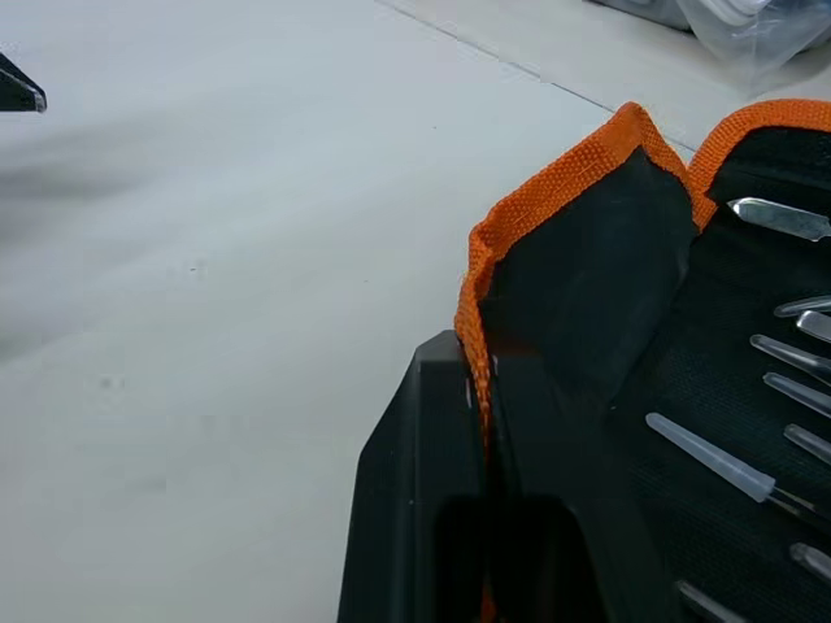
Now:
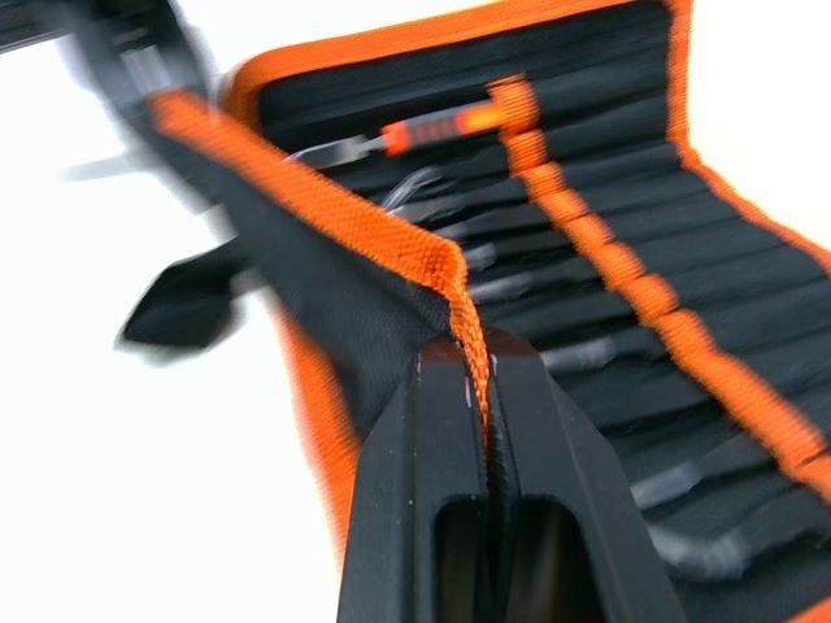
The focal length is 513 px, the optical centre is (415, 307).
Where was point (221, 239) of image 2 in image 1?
out of view
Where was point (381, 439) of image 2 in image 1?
on the gripper
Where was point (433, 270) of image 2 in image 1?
moved
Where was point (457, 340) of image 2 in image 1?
on the gripper
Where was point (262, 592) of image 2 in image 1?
out of view
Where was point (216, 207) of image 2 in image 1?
out of view
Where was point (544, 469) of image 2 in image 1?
on the gripper
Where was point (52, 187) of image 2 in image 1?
out of view
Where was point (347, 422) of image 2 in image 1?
out of view
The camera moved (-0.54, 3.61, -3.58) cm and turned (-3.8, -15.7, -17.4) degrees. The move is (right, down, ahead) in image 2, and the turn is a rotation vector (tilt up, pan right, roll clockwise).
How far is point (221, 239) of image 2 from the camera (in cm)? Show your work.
Same point in image 1: out of view, so can't triangulate
Depth ≈ 16.0 cm
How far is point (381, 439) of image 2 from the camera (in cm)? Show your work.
Same point in image 1: it moves with the camera, so can't triangulate
Depth ≈ 6.5 cm
